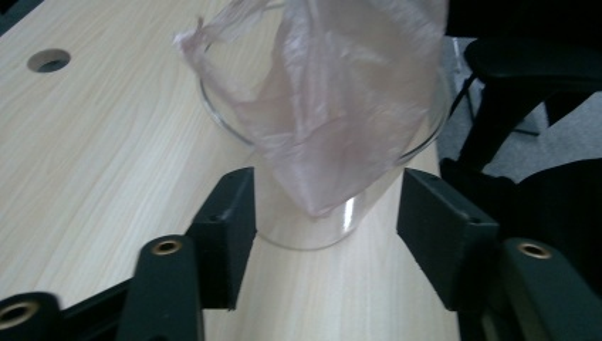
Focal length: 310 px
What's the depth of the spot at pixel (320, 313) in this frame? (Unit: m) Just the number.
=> 0.27
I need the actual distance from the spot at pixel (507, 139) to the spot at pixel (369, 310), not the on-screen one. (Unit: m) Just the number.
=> 1.38
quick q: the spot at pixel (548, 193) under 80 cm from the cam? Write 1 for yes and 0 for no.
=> 1
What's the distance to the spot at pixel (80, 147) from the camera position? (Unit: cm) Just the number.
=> 34
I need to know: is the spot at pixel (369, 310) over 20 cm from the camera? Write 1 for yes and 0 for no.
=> 1
